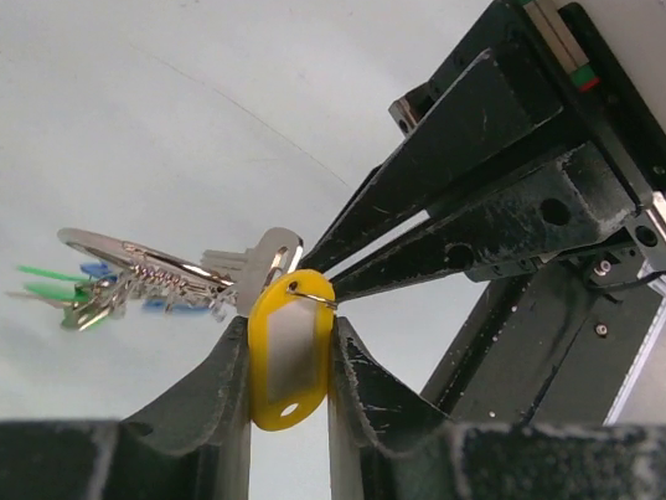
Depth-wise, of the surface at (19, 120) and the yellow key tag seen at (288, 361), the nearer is the yellow key tag seen at (288, 361).
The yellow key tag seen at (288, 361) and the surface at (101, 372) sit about 0.295 metres from each other.
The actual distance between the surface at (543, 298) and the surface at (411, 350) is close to 0.131 metres.
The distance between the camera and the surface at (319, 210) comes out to 0.437 metres.
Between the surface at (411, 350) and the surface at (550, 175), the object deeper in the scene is the surface at (411, 350).
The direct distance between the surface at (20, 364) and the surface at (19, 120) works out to 0.181 metres.
